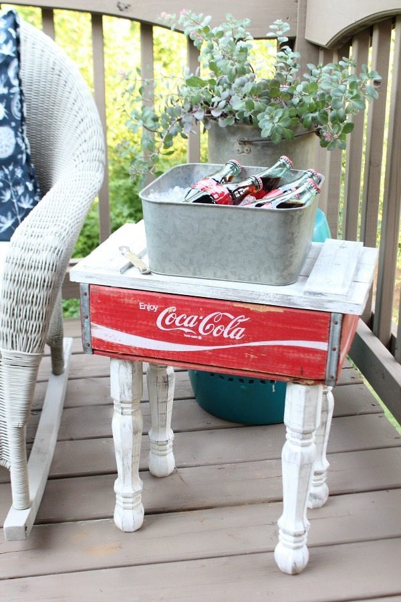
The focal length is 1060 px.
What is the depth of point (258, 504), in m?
2.277
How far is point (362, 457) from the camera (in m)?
2.437
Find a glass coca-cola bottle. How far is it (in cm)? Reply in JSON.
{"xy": [285, 188], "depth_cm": 199.8}
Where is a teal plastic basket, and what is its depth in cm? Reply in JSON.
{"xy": [248, 389], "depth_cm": 248.2}
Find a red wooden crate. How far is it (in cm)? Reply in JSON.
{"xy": [210, 333], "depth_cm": 193.9}
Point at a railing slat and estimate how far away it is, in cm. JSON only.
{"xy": [375, 142], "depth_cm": 257.6}
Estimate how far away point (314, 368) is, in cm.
191.2
